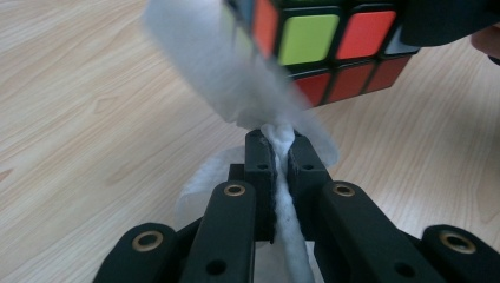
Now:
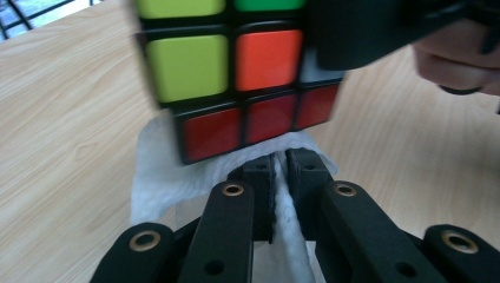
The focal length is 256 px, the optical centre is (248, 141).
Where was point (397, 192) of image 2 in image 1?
[424, 174]
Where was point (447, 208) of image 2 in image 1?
[473, 194]
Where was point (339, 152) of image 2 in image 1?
[366, 128]
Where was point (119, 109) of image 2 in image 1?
[141, 64]
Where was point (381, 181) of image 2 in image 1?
[408, 161]
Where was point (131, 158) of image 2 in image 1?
[152, 115]
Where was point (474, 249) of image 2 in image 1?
on the gripper
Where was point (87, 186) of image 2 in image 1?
[108, 140]
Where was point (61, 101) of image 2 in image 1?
[81, 51]
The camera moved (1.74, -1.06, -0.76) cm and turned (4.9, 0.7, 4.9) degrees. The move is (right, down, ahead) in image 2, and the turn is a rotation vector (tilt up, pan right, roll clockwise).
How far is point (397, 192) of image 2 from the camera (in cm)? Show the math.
Same point in image 1: (424, 174)
Lens distortion: small
With the camera's turn undone = (424, 174) rotated by (-4.9, -0.7, -4.9) degrees = (425, 181)
Disparity in x = 425 - 397 = 28 px
Pixels from centre = 425 - 248 = 177 px
Depth = (focal length * move right - pixels from centre * move ahead) / disparity = (256 * 1.74 - 177 * (-0.76)) / 28 = (445.44 - (-134.52)) / 28 = 579.96 / 28 = 20.7 cm
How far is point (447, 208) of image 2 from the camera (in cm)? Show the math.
Same point in image 1: (473, 194)
Lens distortion: small
With the camera's turn undone = (473, 194) rotated by (-4.9, -0.7, -4.9) degrees = (476, 197)
Disparity in x = 476 - 447 = 29 px
Pixels from centre = 476 - 248 = 228 px
Depth = (focal length * move right - pixels from centre * move ahead) / disparity = (256 * 1.74 - 228 * (-0.76)) / 29 = (445.44 - (-173.28)) / 29 = 618.72 / 29 = 21.3 cm
